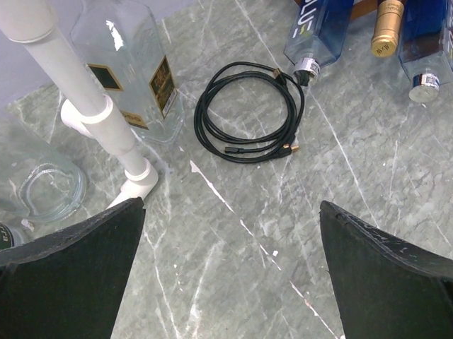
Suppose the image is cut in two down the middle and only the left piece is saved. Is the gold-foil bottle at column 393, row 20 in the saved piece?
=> no
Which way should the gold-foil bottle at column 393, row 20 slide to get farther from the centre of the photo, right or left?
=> right
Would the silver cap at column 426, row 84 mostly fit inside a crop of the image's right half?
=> yes
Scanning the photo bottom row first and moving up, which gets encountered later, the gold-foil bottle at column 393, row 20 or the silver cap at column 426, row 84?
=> the gold-foil bottle
